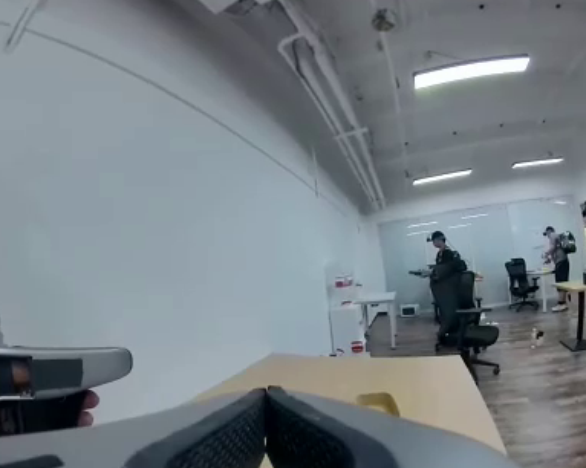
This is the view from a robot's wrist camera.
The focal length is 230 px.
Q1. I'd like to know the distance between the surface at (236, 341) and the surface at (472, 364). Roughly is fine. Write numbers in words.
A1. two hundred twenty-eight centimetres

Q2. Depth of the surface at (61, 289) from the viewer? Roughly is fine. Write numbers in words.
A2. forty-two centimetres

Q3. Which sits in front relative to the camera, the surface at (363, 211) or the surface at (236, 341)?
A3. the surface at (236, 341)

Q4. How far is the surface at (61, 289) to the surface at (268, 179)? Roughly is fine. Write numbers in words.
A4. one hundred thirty-four centimetres

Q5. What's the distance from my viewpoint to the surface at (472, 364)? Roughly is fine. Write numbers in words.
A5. one hundred seventy-three centimetres

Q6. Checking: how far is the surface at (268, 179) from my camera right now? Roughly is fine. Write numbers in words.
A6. one hundred fifty-eight centimetres

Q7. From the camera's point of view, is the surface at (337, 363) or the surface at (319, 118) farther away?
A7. the surface at (319, 118)

